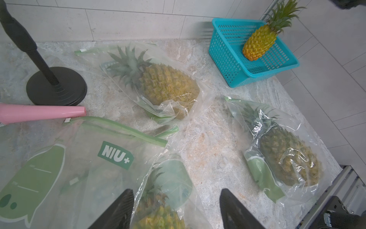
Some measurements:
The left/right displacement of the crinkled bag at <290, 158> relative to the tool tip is 0.28 metres right.
